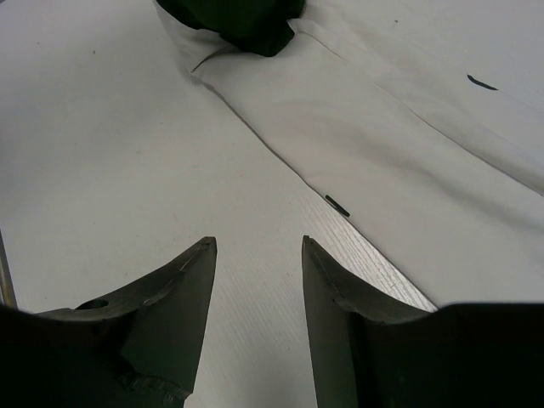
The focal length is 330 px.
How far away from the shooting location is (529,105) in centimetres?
30.1

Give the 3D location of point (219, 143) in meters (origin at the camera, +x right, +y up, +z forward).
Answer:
(-0.059, 0.073, 0.372)

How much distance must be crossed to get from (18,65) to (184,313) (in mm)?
608

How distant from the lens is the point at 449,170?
299mm

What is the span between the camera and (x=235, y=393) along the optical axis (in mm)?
287

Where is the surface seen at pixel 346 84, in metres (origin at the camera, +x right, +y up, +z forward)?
(0.079, 0.133, 0.355)

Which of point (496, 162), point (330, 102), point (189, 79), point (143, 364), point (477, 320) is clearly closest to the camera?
point (477, 320)

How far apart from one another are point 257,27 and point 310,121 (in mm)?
122

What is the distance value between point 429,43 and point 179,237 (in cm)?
33.2

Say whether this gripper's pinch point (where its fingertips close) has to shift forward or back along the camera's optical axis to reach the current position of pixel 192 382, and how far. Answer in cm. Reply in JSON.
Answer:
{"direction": "back", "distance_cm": 4.1}

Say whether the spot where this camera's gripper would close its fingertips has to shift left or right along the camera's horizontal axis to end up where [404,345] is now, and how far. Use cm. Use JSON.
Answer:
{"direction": "right", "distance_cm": 2.4}

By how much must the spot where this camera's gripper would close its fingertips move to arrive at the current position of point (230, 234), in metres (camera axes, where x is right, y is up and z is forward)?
(-0.035, -0.009, 0.185)

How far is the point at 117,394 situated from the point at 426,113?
340mm

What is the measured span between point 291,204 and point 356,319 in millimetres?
266

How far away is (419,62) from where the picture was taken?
0.34m

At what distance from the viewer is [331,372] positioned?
0.08 m

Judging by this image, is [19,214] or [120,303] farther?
[19,214]

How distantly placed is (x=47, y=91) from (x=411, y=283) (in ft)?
1.76

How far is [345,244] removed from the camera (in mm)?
303

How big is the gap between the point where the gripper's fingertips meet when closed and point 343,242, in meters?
0.17

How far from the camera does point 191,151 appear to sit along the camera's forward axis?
378mm

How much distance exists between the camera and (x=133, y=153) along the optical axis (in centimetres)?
39.8

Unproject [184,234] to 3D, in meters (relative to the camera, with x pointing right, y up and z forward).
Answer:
(-0.091, -0.026, 0.347)

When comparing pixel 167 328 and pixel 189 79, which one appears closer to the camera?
pixel 167 328

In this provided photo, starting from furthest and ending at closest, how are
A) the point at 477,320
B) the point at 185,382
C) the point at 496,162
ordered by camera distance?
1. the point at 496,162
2. the point at 185,382
3. the point at 477,320

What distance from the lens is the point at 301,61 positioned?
37.9cm

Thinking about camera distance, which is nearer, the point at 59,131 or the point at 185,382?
the point at 185,382
